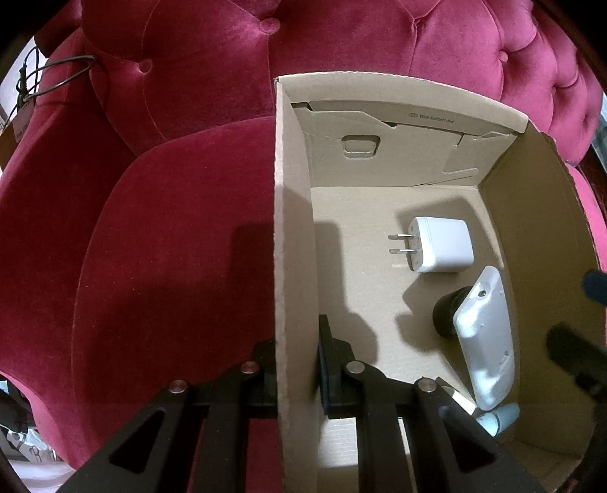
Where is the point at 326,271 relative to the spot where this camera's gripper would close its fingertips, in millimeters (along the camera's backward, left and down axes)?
(-55, -21, -28)

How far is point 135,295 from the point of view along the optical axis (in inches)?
7.62

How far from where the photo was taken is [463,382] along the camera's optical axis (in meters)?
0.142

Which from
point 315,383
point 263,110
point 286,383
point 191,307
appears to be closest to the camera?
point 286,383

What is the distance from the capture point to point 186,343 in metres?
0.173

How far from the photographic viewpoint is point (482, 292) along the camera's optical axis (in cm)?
10.1

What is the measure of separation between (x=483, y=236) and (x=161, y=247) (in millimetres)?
332

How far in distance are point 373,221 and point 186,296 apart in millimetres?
179

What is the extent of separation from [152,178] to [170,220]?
0.099 metres

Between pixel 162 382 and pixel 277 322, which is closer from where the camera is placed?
pixel 277 322

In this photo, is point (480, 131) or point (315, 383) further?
point (480, 131)

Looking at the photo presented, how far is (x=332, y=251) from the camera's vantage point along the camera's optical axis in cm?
19.1

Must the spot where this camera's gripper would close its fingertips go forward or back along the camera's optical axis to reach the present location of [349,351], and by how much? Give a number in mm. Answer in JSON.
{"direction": "back", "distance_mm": 38}

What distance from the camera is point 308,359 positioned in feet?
0.270

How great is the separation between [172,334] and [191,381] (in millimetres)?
45

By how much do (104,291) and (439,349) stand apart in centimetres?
34.5

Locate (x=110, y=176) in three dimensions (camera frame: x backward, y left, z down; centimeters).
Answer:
(-26.3, 30.5, -13.9)

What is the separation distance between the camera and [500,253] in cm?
17.5

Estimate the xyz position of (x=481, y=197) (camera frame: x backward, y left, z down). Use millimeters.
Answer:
(-196, -203, -73)

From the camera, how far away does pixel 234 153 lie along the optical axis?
0.829 ft

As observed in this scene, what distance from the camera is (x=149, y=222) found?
227 mm

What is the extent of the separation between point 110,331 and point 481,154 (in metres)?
0.412

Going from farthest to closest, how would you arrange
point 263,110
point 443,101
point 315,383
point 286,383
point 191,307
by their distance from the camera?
1. point 263,110
2. point 191,307
3. point 443,101
4. point 315,383
5. point 286,383

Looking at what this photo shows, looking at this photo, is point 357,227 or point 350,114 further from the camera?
point 357,227

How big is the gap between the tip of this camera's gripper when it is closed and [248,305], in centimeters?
6.5

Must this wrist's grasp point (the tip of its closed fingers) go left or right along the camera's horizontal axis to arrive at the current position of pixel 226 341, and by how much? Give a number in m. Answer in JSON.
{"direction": "left", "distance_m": 0.058}

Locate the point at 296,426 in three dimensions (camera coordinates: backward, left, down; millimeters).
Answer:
(-62, 1, 53)
